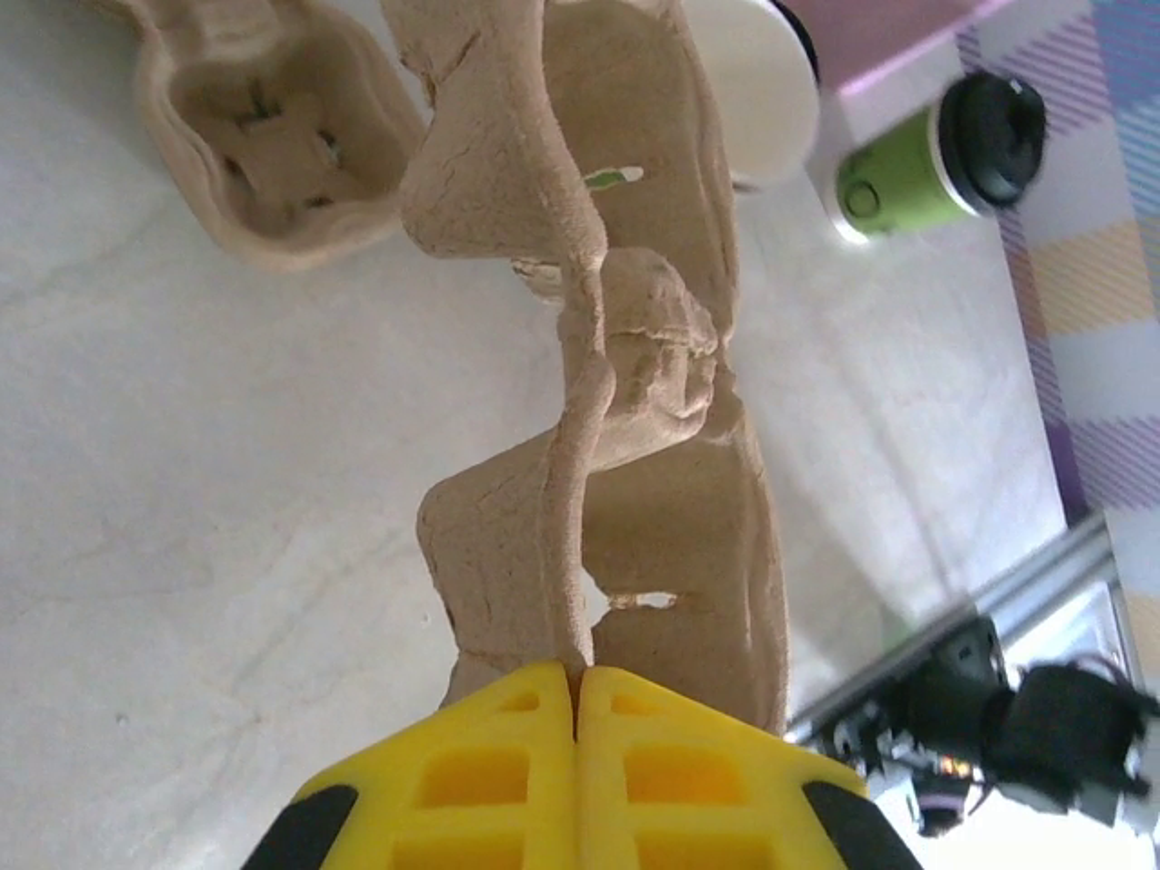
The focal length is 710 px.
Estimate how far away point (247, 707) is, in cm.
32.5
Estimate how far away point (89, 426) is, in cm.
30.2
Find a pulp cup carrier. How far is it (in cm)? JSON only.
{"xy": [599, 417], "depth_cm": 9.9}
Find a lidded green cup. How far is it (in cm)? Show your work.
Position in the image: (934, 153)
Edge pixels: (908, 116), (977, 216)
Span in the image = sqrt((977 - 908)^2 + (216 - 116)^2) = 121 px
Actual span ≈ 7.8 cm
Distance = focal length * actual span / span in the image = 710 * 7.8 / 121 = 45.8 cm
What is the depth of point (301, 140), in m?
0.336
